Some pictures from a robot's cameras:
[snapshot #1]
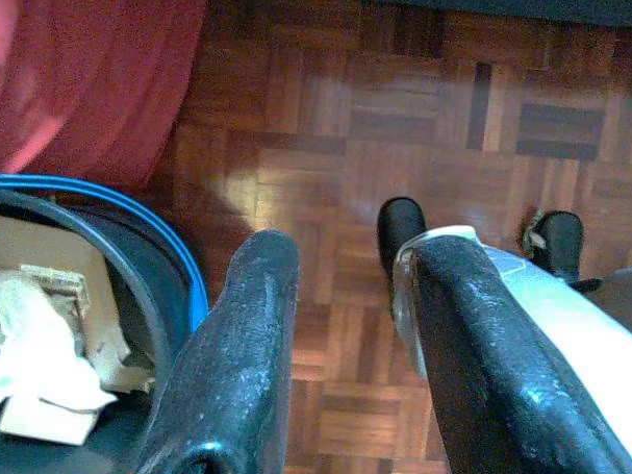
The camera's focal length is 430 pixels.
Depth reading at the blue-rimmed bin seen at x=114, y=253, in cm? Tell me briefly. 41.2 centimetres from the camera.
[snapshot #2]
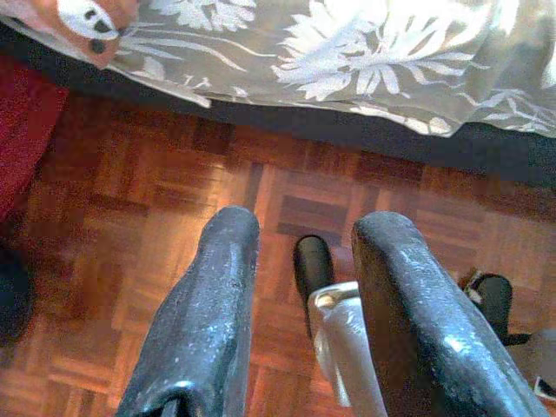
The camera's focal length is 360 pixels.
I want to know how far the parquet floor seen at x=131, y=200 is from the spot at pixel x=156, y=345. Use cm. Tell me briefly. roughly 70.4 centimetres
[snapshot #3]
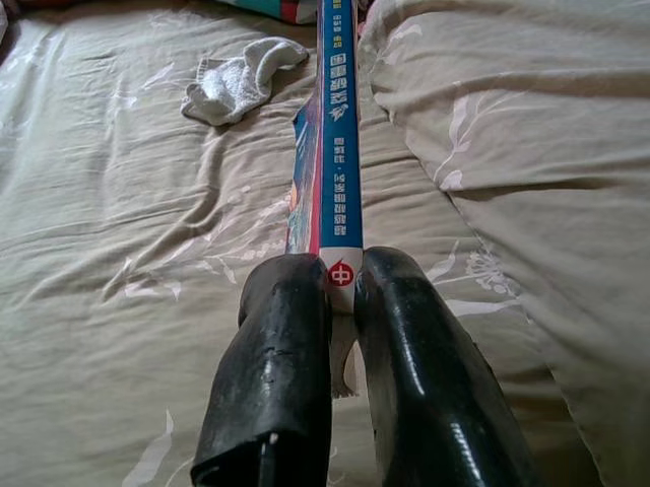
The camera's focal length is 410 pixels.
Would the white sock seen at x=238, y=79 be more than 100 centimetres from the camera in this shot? no
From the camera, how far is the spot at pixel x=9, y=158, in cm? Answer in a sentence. Its depth is about 60.1 centimetres.
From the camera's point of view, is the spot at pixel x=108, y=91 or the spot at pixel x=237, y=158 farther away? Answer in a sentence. The more distant is the spot at pixel x=108, y=91.
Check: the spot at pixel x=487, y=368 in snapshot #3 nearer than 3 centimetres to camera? no
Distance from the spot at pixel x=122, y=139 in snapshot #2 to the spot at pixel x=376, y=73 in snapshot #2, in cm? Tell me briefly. Just about 55.0 centimetres.
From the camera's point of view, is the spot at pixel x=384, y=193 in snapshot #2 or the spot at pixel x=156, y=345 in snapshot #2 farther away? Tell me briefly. The spot at pixel x=384, y=193 in snapshot #2, by depth.
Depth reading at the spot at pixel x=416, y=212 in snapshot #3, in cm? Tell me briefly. Approximately 43.1 centimetres.
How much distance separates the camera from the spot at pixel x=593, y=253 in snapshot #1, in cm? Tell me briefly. Close to 64.4 centimetres.
